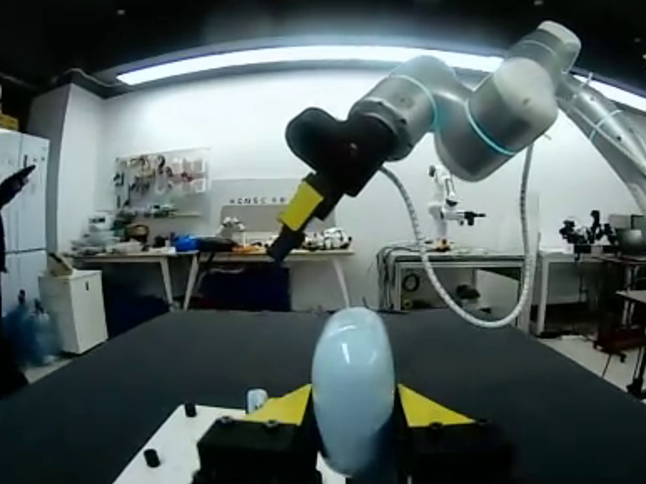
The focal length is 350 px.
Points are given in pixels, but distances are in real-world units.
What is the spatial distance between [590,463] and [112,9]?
14.007 feet

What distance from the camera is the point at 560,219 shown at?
293.8 cm

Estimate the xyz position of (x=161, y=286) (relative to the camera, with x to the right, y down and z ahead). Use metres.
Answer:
(-1.578, 0.410, 3.145)

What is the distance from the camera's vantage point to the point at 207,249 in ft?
8.564

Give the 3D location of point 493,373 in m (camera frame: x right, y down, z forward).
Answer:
(0.205, 0.160, 0.372)

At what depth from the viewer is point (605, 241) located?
2.541 m

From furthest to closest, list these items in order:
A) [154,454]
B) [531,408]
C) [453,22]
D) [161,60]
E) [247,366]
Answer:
[161,60] > [453,22] > [247,366] > [531,408] > [154,454]

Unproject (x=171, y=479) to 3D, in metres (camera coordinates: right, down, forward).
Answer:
(-0.111, 0.161, 0.186)

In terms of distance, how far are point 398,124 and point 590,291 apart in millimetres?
3731

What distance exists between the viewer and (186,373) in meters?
0.396

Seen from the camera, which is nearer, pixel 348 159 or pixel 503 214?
pixel 348 159

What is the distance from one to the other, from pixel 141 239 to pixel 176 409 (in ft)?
11.102

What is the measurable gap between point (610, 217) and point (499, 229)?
1399mm

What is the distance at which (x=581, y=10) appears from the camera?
2201 millimetres

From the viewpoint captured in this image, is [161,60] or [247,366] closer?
[247,366]

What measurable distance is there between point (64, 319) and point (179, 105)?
2358 millimetres

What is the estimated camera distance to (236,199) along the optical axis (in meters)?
3.216

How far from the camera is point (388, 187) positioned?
312.5 cm

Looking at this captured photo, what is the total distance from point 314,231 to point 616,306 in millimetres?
3065

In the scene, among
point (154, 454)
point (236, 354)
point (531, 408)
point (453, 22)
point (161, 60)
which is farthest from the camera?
point (161, 60)

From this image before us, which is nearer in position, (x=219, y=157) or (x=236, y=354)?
(x=236, y=354)

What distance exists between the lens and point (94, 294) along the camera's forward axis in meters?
2.408

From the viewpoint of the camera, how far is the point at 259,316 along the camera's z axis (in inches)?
26.98
